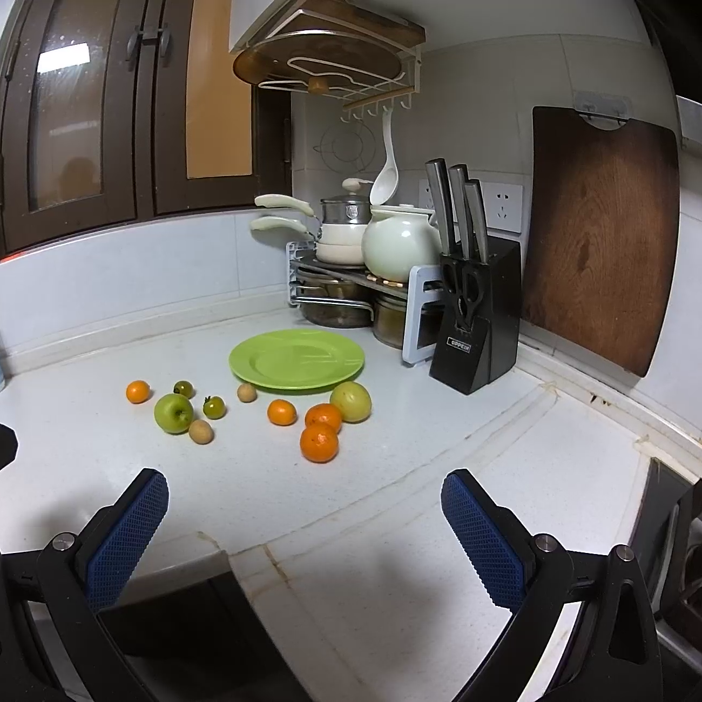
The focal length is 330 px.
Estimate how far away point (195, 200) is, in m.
0.69
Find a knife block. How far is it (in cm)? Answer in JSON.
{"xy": [476, 357], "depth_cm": 43.8}
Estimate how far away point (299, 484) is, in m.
0.32
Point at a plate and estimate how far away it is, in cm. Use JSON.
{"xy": [289, 359], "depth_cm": 57.0}
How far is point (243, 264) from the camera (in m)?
0.75
